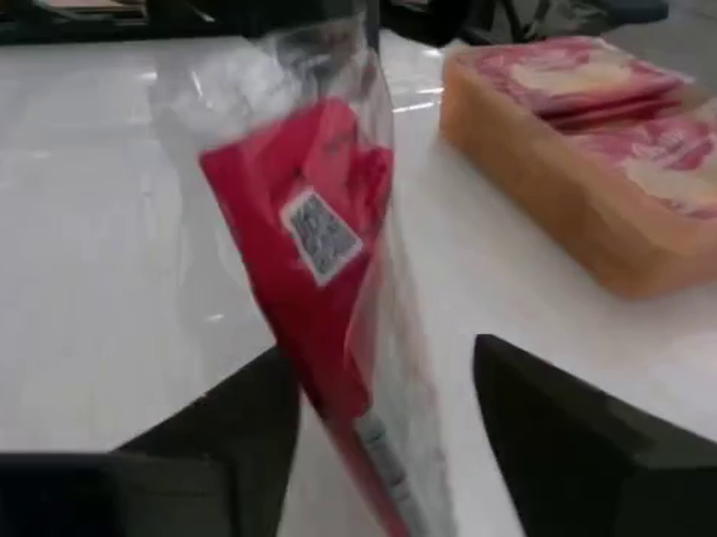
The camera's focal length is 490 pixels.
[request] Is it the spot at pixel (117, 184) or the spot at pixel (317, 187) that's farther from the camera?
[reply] the spot at pixel (117, 184)
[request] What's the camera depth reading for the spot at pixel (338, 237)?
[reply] around 81 mm
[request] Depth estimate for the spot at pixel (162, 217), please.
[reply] around 311 mm
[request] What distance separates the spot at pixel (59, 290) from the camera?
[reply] around 257 mm
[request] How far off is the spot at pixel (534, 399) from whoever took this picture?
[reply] around 78 mm
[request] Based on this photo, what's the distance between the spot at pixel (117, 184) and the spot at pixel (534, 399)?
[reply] around 333 mm
